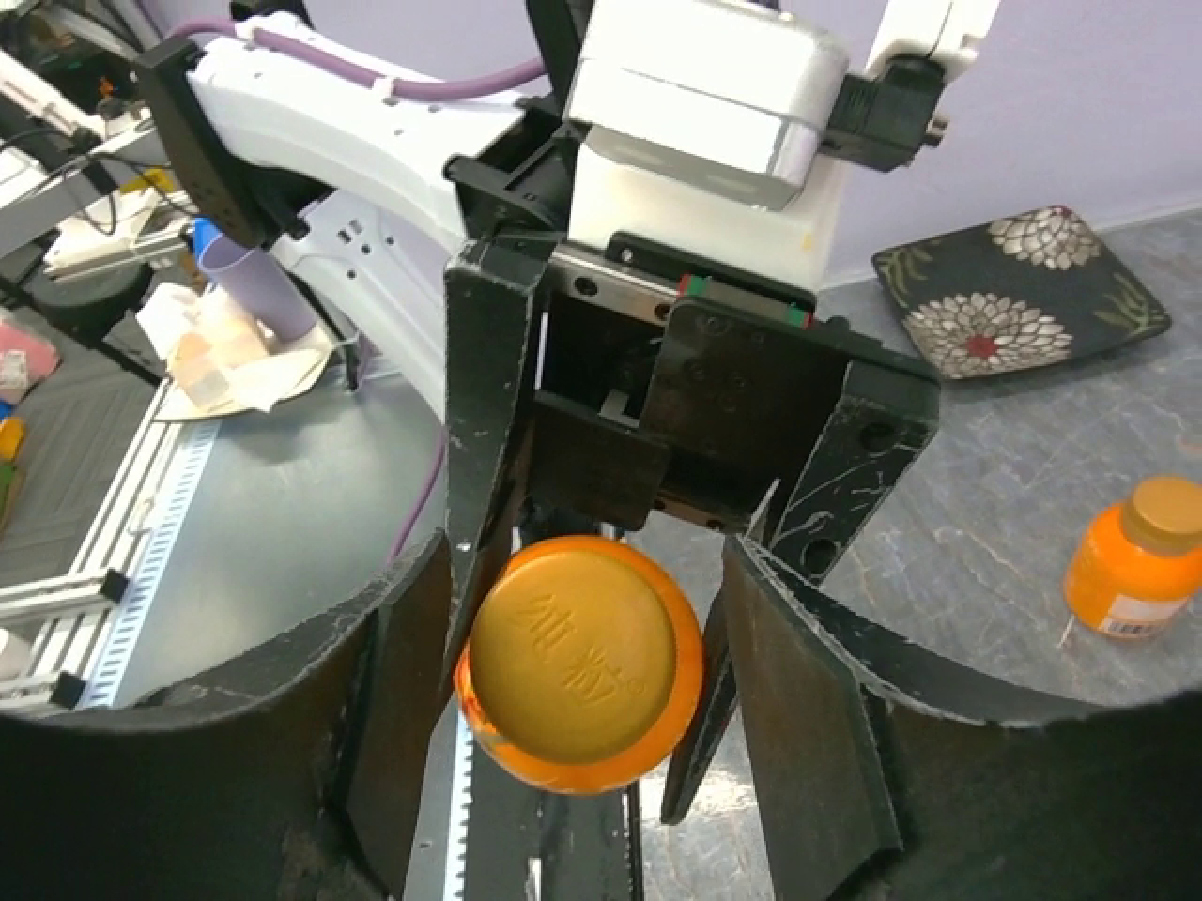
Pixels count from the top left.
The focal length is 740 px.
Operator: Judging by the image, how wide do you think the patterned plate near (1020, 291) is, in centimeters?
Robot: 19.3 centimeters.
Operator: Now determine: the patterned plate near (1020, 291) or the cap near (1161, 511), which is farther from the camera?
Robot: The patterned plate.
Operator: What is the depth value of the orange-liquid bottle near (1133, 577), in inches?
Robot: 16.8 inches.
